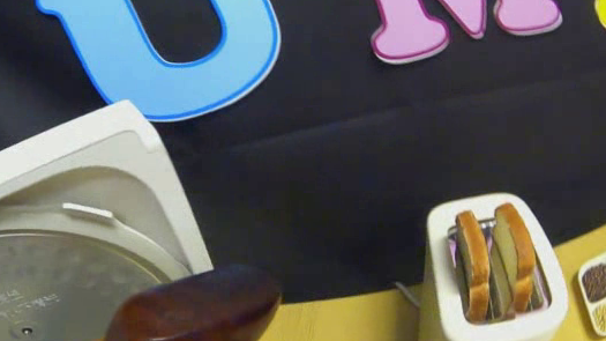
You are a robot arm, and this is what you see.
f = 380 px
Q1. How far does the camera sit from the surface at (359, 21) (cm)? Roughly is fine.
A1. Around 46 cm.

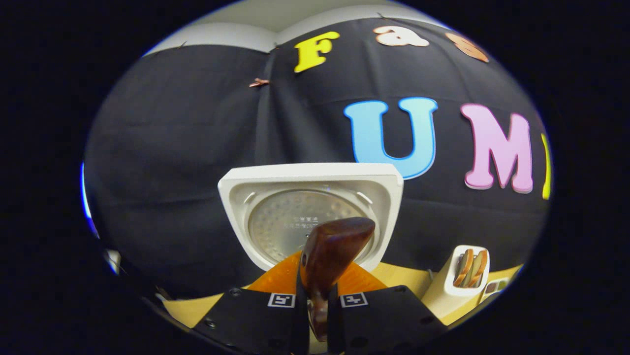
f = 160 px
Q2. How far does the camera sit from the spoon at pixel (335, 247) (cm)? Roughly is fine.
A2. Around 7 cm.

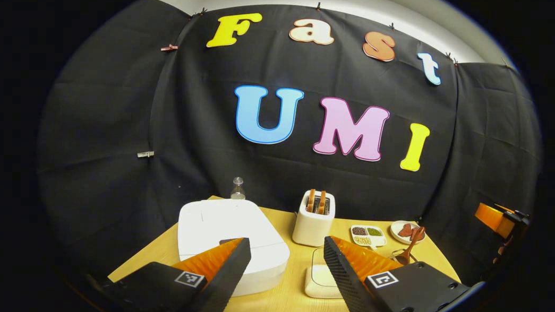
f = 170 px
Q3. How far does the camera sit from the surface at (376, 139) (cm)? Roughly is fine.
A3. Around 68 cm.

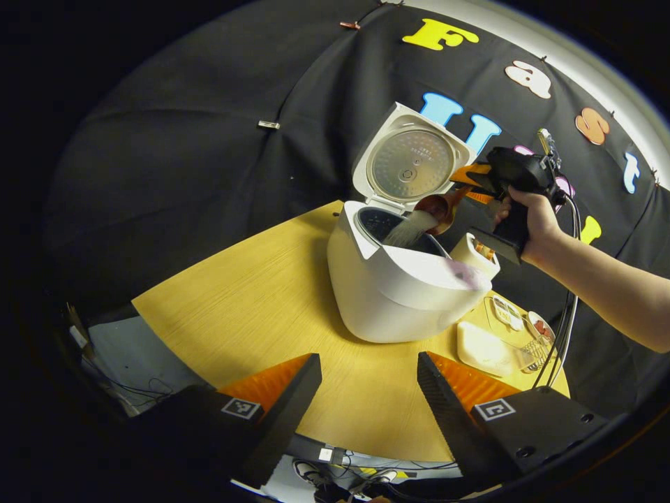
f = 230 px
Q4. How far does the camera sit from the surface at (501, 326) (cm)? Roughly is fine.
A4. Around 51 cm.

